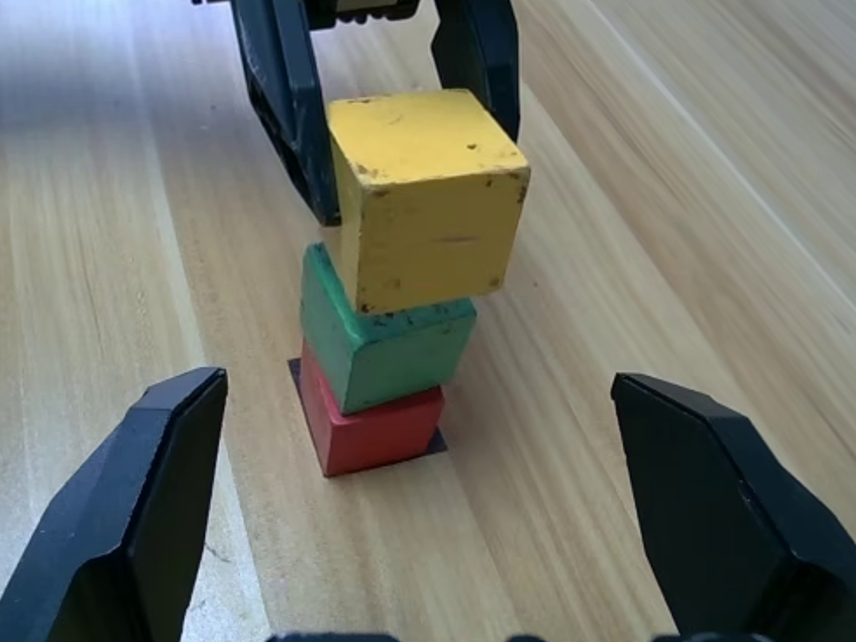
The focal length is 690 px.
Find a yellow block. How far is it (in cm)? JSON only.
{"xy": [428, 199], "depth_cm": 15.2}
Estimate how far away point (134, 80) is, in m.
0.369
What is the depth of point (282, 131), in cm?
16.7
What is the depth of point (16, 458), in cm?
24.2
